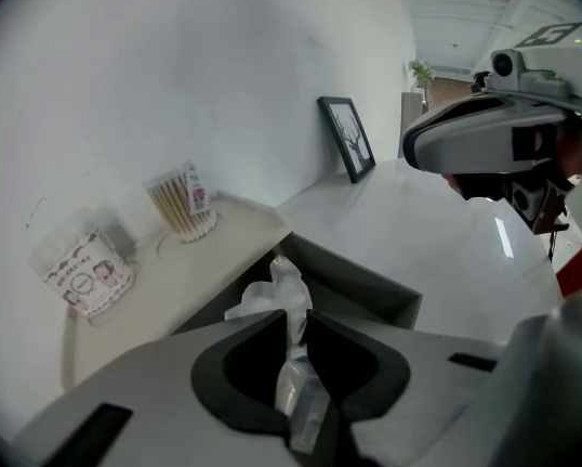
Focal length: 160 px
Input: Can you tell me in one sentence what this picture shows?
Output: A gripper's dark jaws reach toward a crumpled clear plastic item in an open grey box, with small containers and a framed picture of antlers nearby on a white surface.
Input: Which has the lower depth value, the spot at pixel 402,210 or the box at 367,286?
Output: The box at 367,286 is closer to the camera.
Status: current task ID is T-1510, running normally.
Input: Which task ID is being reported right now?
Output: The current task ID is T-1510.
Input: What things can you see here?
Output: I can see a tub of cotton swabs, a clear container with cartoon faces on it, an open grey box with crumpled plastic inside, a framed picture, a plant and some robot gripper parts.
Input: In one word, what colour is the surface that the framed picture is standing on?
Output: White
